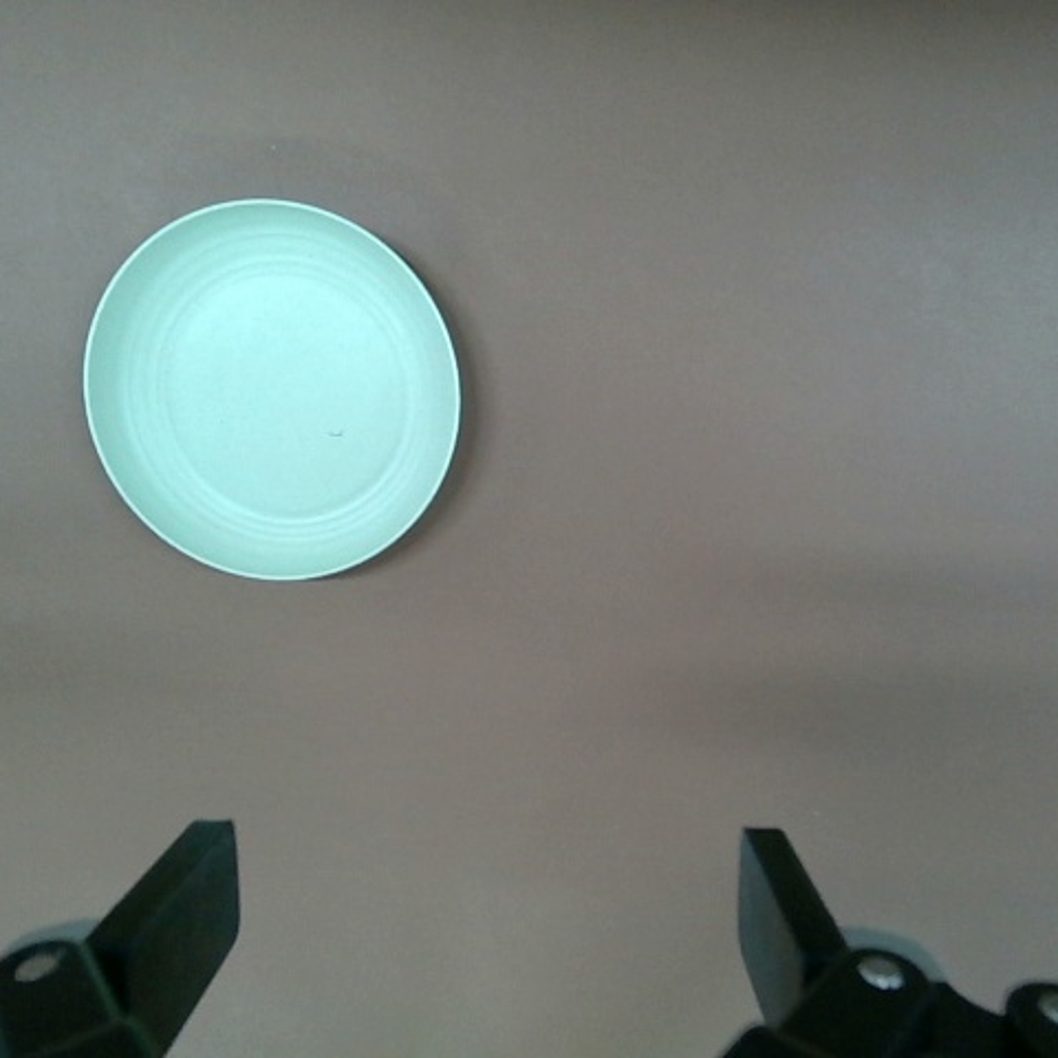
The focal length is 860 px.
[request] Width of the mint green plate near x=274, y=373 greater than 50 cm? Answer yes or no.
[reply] no
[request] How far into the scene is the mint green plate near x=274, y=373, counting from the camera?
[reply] about 531 mm
